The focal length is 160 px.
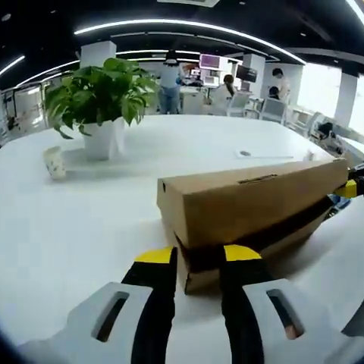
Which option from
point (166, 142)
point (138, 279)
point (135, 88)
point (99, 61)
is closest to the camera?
point (138, 279)

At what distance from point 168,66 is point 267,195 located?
2.740 m

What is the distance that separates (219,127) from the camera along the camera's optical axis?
2.591ft

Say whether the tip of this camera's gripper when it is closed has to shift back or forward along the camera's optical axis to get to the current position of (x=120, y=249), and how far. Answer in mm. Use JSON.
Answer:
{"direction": "forward", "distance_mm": 110}

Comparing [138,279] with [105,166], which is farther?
[105,166]

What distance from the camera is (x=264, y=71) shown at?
16.322ft

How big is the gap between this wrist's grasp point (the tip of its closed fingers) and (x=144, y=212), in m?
0.198

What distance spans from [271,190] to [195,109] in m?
3.153

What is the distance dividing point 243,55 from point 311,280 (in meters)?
7.300

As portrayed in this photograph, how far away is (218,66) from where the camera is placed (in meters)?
2.686

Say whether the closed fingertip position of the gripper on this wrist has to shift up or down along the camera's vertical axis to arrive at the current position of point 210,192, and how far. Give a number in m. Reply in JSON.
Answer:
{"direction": "up", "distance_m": 0.039}

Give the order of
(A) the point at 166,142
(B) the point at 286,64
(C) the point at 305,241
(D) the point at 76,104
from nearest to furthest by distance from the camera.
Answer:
(C) the point at 305,241
(D) the point at 76,104
(A) the point at 166,142
(B) the point at 286,64

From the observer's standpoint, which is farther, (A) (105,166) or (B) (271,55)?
(B) (271,55)

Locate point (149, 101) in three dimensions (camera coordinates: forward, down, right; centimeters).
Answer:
(47.1, -25.8, -10.9)

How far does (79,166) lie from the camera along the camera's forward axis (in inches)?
16.99

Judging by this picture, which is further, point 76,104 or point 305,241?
point 76,104

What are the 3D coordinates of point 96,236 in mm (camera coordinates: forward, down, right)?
(249, 98, -155)

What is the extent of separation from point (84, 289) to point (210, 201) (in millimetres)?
233

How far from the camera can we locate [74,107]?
0.306 m

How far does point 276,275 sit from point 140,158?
1.499 ft

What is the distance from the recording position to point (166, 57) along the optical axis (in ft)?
6.836

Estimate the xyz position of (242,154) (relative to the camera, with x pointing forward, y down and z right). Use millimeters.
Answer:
(537, -98, 213)

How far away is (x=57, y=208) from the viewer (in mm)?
286

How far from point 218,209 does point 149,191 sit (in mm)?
276

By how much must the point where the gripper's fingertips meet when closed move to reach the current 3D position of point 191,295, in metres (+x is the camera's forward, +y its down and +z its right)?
(0.054, 0.111, 0.003)

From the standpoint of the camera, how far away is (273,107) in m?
2.285

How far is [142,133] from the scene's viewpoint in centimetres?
66.2
